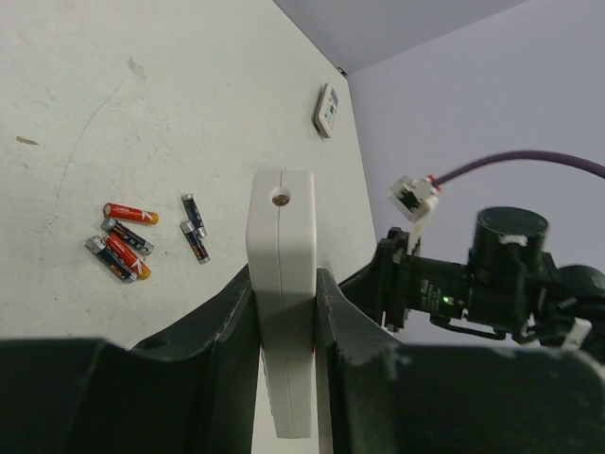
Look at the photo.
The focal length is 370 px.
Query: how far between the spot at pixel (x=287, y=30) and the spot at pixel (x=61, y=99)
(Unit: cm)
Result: The segment joining the spot at pixel (x=287, y=30) and the spot at pixel (x=61, y=99) has a length of 48.4 cm.
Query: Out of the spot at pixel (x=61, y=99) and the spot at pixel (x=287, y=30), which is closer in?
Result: Of the spot at pixel (x=287, y=30) and the spot at pixel (x=61, y=99), the one nearer the lens is the spot at pixel (x=61, y=99).
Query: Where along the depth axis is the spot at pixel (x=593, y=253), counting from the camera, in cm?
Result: The camera's distance to the spot at pixel (x=593, y=253) comes out to 67.4 cm.
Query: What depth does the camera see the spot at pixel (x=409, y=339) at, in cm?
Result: The z-distance from the camera to the spot at pixel (x=409, y=339) is 82.5 cm.
